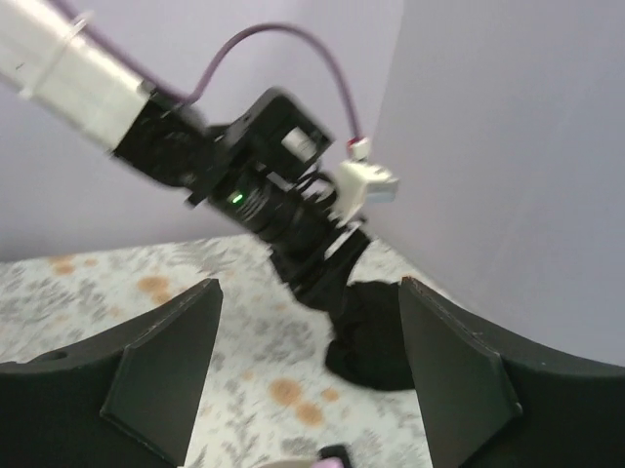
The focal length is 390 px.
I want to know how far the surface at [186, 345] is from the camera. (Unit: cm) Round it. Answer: 11
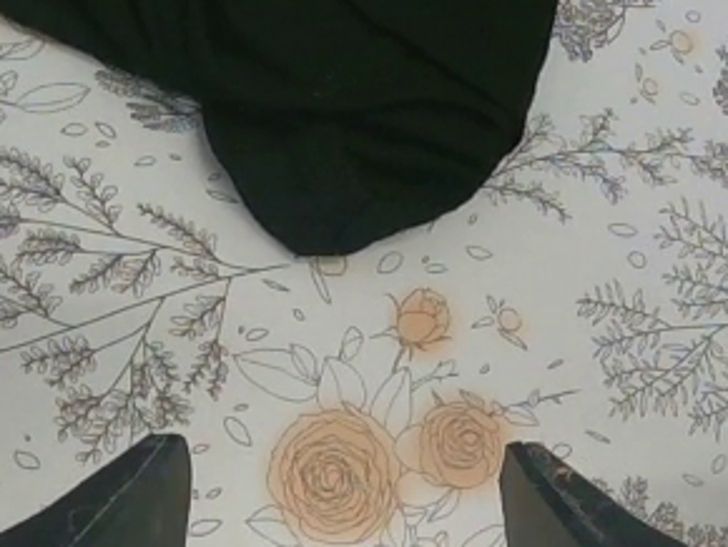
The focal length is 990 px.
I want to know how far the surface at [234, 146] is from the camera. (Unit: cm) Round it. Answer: 28
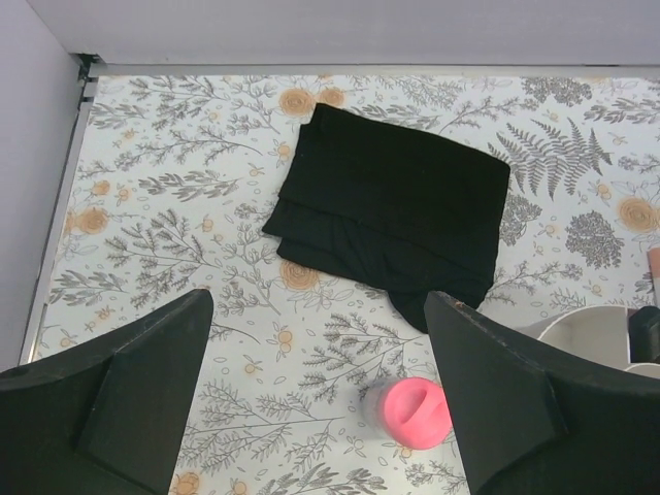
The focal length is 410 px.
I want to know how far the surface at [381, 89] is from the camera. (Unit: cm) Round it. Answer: 47
